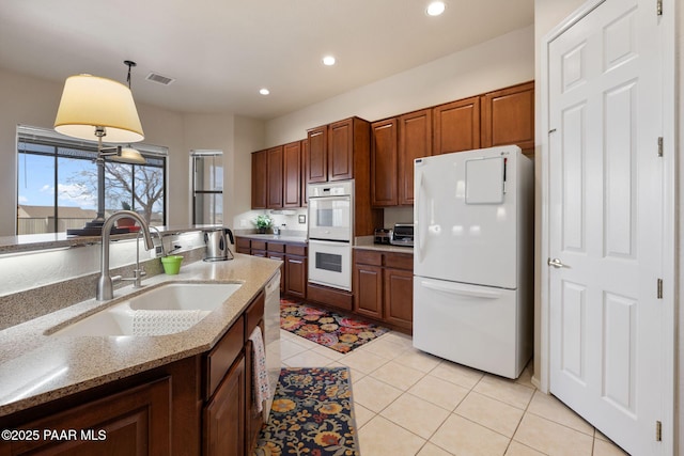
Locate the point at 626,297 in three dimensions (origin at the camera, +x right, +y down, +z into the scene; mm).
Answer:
(1441, 351, 1568)

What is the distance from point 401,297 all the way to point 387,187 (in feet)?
4.13

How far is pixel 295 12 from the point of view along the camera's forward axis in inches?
105

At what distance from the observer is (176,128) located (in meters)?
5.22

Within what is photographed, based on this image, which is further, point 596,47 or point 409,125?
point 409,125

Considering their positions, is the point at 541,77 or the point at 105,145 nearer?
the point at 541,77

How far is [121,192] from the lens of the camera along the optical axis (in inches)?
187

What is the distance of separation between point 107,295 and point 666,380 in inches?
95.4

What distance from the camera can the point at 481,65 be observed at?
317cm

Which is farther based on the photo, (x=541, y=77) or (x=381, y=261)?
(x=381, y=261)

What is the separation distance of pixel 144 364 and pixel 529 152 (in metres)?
3.15

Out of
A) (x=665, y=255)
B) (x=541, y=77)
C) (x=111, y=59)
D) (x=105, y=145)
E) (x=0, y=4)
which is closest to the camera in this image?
(x=665, y=255)

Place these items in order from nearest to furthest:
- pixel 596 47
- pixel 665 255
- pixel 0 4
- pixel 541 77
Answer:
1. pixel 665 255
2. pixel 596 47
3. pixel 541 77
4. pixel 0 4

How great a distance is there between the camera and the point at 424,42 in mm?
3119

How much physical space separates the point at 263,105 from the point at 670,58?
463cm

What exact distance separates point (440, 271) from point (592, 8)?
1870 millimetres

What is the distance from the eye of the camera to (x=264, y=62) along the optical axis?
3562 mm

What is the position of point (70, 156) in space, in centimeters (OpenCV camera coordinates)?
(-376, -99, 429)

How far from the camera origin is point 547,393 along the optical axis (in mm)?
2072

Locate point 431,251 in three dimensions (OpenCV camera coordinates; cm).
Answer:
(74, 19, 257)

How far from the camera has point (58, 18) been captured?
2736 mm

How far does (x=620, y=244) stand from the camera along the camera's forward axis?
161cm

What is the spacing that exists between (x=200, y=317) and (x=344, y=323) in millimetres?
2389
